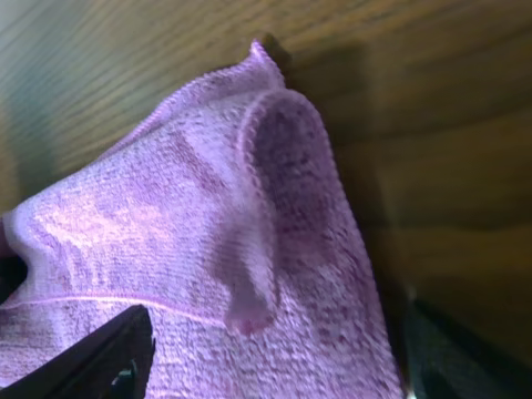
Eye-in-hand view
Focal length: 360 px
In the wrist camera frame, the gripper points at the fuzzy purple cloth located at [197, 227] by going up.
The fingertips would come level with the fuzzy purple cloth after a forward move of 0.036 m.
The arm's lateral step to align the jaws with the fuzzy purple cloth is 0.025 m left.
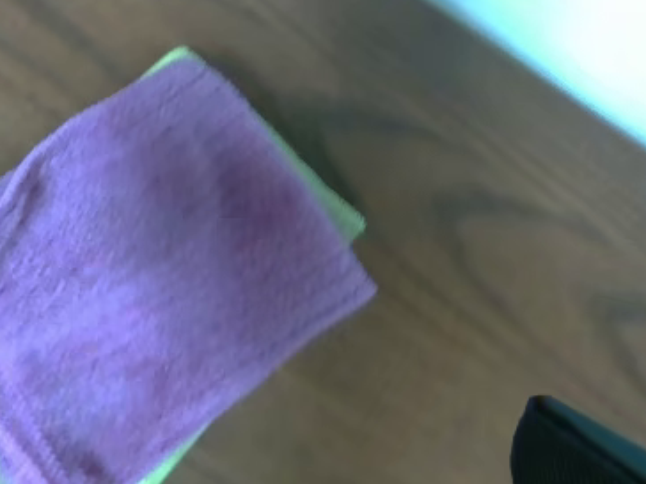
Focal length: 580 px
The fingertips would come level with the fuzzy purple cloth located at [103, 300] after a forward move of 0.086 m.
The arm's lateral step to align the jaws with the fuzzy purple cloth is 0.045 m left.
